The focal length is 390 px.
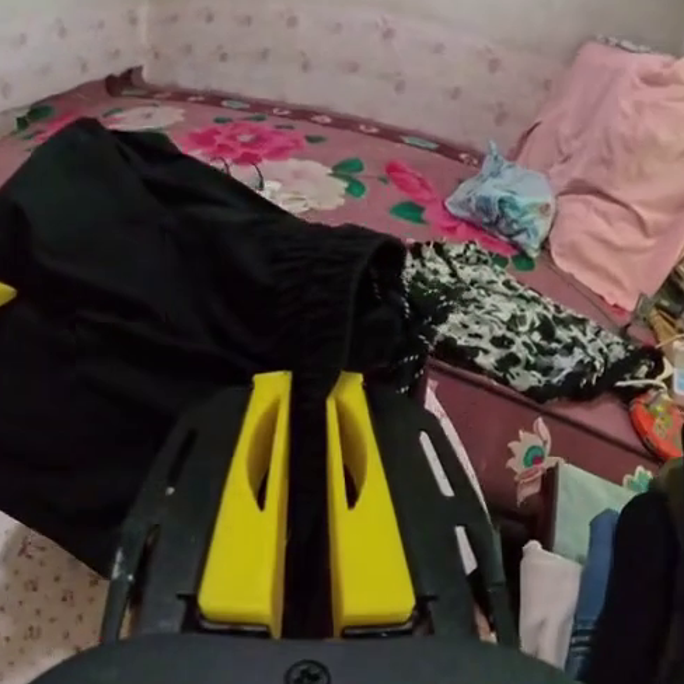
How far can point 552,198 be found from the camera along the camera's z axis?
1224 mm

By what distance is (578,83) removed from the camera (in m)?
1.327

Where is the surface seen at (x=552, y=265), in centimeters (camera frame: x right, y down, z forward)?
(68.3, -25.4, 117.1)

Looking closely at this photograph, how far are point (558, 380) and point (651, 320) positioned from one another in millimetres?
566

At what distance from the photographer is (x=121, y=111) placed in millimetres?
1575

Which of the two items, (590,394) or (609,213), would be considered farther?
(609,213)

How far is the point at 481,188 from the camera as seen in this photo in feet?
4.008

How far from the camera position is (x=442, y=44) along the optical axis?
1576 millimetres

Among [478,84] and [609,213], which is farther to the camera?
[478,84]

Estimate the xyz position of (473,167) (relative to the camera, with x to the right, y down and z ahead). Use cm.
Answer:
(59.7, -78.7, 164.4)

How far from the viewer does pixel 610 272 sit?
3.700ft

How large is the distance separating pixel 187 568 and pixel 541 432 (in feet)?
2.377

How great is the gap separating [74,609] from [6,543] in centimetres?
12.9

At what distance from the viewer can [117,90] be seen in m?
1.783

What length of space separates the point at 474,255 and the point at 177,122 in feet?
4.563

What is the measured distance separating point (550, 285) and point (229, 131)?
53.29 inches

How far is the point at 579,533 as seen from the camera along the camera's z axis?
424 mm

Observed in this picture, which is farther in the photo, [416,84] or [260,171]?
[416,84]

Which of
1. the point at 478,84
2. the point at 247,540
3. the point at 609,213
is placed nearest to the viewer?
the point at 247,540

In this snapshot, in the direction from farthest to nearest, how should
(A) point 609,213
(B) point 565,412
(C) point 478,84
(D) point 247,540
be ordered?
(C) point 478,84 → (A) point 609,213 → (B) point 565,412 → (D) point 247,540

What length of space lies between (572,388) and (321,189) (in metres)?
0.903

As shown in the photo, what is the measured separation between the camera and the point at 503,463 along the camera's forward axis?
59.5 centimetres

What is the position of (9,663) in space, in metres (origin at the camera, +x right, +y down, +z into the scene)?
(-0.360, 0.348, 0.233)
